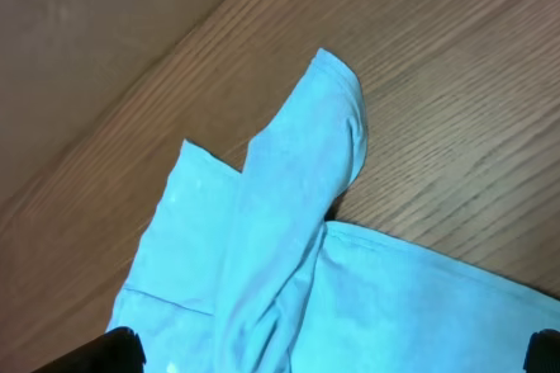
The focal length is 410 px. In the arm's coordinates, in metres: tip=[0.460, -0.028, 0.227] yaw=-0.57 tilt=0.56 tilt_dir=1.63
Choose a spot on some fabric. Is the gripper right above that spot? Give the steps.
Fabric: at (316, 326)
Where the gripper would land: (441, 250)
Gap right in the picture ≈ -0.105 m
Gap up in the picture ≈ -0.068 m
Picture right, in the arm's axes = (cos(yaw), sin(yaw)) = (cos(-0.57), sin(-0.57)) = (0.842, -0.540)
Picture up, in the arm's axes = (-sin(yaw), cos(yaw)) = (0.540, 0.842)
Move = gap right * picture right + gap up * picture up = -0.105 * (0.842, -0.540) + (-0.068) * (0.540, 0.842) = (-0.125, -0.001) m
Target = tip + move = (0.460, -0.028) + (-0.125, -0.001) = (0.335, -0.029) m
Distance to move = sqrt((-0.125)^2 + (-0.001)^2) = 0.125 m
Lined up (within 0.02 m)? 0.125 >= 0.02, so no
